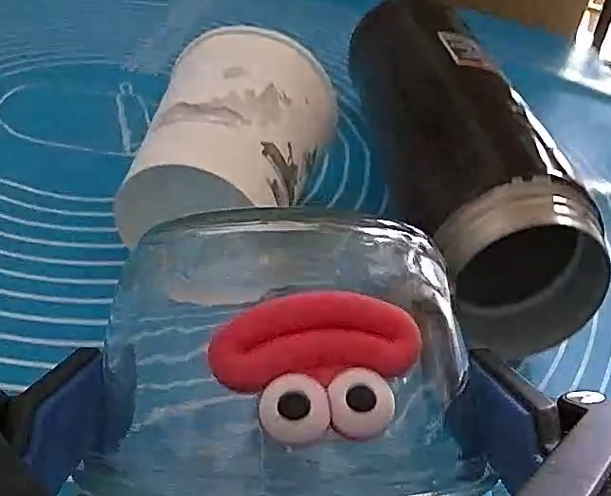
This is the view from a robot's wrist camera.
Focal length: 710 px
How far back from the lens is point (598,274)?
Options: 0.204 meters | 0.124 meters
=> 0.204 meters
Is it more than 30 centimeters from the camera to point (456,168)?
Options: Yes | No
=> No
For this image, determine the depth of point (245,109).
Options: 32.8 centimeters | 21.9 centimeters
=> 21.9 centimeters
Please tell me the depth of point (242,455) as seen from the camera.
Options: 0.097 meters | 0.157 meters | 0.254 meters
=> 0.097 meters
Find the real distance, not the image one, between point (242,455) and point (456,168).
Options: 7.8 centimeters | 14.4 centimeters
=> 14.4 centimeters
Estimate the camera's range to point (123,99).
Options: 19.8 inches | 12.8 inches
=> 12.8 inches
